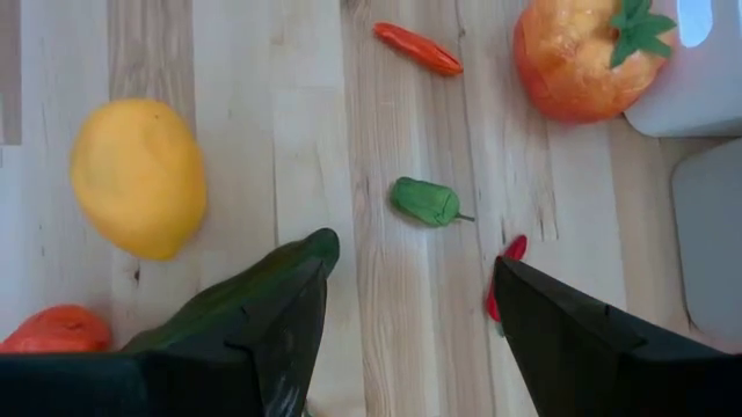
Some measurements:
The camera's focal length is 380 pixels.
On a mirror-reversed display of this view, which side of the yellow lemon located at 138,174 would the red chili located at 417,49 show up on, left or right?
Left
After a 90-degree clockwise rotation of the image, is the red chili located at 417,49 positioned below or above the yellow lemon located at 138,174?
Below
